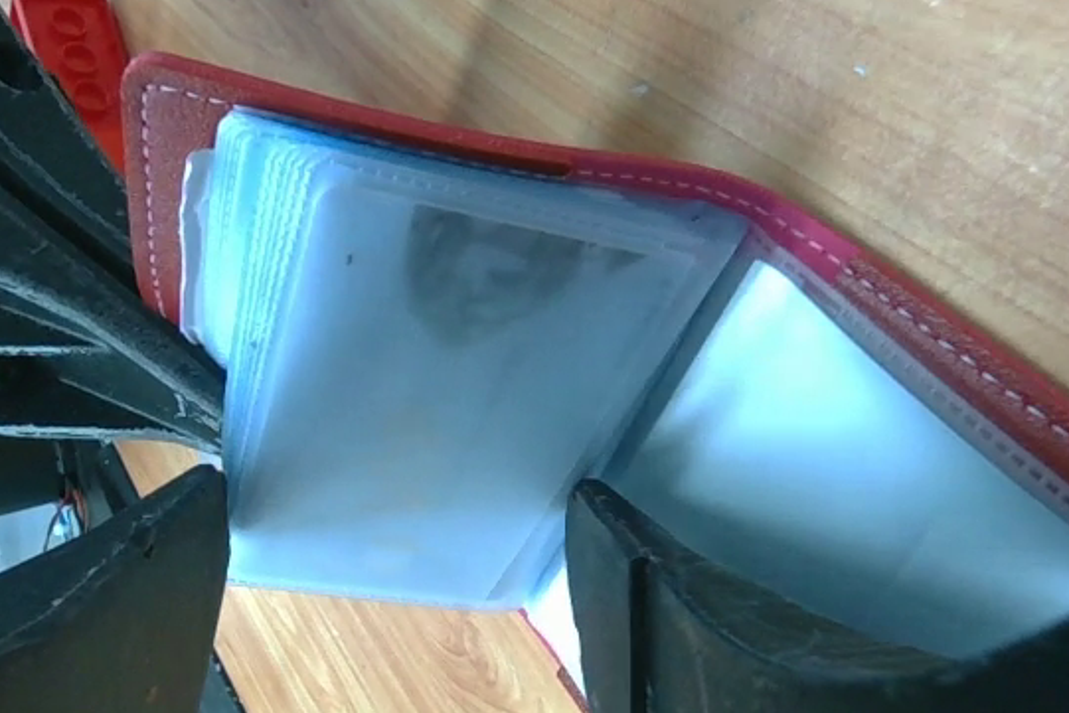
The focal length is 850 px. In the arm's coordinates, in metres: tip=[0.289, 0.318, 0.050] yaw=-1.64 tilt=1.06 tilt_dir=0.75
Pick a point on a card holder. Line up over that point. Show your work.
Card holder: at (917, 417)
Where the gripper would land: (396, 486)
Gap right in the picture ≈ 0.073 m
Gap up in the picture ≈ 0.023 m
Picture right, in the arm's axes = (cos(yaw), sin(yaw)) = (cos(-1.64), sin(-1.64)) = (-0.069, -0.998)
Picture up, in the arm's axes = (-sin(yaw), cos(yaw)) = (0.998, -0.069)
Move = gap right × picture right + gap up × picture up = 0.073 × (-0.069, -0.998) + 0.023 × (0.998, -0.069) = (0.018, -0.074) m
Target = tip + move = (0.289, 0.318) + (0.018, -0.074) = (0.307, 0.244) m
Distance to move = √(0.018² + (-0.074)²) = 0.076 m
Lined up already (within 0.02 m)? 0.076 ≥ 0.02, so no
